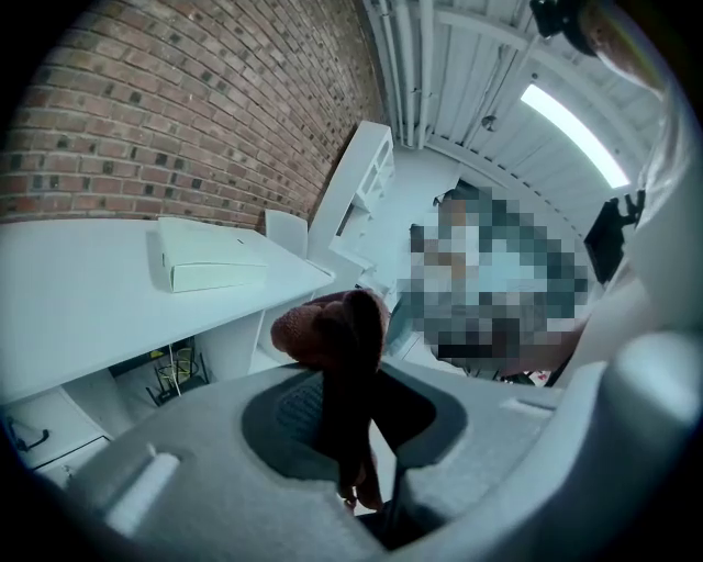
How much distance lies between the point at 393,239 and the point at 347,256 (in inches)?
48.65

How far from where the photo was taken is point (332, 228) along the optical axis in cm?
132.9

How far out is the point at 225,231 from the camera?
66.5cm

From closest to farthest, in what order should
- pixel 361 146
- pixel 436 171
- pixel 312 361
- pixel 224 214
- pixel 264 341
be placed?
pixel 312 361
pixel 224 214
pixel 264 341
pixel 361 146
pixel 436 171

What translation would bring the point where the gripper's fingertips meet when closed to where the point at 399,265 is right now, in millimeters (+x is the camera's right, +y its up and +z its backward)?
(709, 243, -2300)

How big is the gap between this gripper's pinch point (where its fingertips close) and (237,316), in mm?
301

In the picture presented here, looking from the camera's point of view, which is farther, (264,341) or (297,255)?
(297,255)

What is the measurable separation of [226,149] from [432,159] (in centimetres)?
268.9

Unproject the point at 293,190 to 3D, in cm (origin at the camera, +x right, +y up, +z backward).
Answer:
(-40.7, 62.4, -107.0)

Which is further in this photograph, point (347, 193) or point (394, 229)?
point (394, 229)

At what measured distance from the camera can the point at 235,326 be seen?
0.515 metres

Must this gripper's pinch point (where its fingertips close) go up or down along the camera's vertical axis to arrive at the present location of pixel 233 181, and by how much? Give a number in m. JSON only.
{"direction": "up", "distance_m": 0.529}

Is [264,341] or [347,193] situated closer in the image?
[264,341]

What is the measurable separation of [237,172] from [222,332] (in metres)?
0.742

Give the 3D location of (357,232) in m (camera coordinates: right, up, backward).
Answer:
(0.081, 0.575, -2.040)

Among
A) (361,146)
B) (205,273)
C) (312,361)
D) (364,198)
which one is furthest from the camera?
(364,198)

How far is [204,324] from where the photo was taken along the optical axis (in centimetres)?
22.5

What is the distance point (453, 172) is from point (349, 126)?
183.4 centimetres

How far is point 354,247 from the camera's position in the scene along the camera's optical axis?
6.845 feet

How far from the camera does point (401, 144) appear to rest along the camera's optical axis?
6.732ft

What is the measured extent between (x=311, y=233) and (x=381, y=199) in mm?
1333

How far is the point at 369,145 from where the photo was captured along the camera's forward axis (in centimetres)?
115.0

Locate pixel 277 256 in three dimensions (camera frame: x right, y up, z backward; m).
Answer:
(-0.325, 0.095, -0.693)

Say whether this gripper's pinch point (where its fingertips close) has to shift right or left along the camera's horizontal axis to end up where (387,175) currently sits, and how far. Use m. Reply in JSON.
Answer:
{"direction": "right", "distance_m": 0.415}

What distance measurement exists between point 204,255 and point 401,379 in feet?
1.389

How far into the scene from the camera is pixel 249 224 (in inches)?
34.98

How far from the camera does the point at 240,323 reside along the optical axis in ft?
1.651
